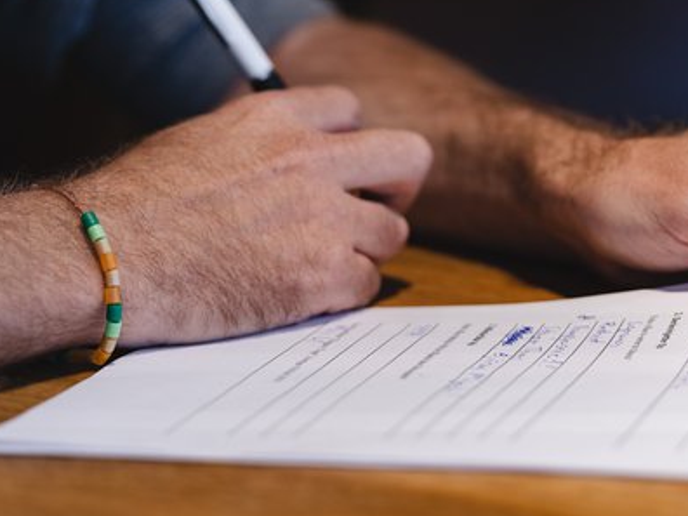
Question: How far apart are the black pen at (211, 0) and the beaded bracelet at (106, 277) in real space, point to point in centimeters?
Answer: 15.8 cm.

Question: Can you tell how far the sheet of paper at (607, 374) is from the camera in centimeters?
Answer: 77.8 cm.

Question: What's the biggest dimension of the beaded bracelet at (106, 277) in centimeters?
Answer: 5.6 cm.

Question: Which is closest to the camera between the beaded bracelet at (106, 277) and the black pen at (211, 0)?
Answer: The beaded bracelet.

